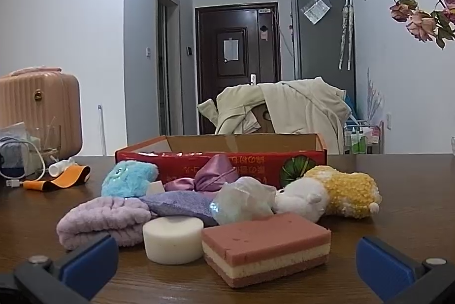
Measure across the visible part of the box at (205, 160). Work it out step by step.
Real size ≈ 32.1 cm
Edges: (116, 160), (326, 160)
Apparent size = 326 - 116 = 210 px
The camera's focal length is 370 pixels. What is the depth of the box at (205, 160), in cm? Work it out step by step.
Depth = focal length × real size / apparent size = 370 × 32.1 / 210 = 56.6 cm
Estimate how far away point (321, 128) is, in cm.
134.5
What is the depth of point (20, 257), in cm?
33.1
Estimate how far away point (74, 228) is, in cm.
34.4
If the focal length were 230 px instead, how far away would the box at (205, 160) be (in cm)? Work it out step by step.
Depth = focal length × real size / apparent size = 230 × 32.1 / 210 = 35.2 cm
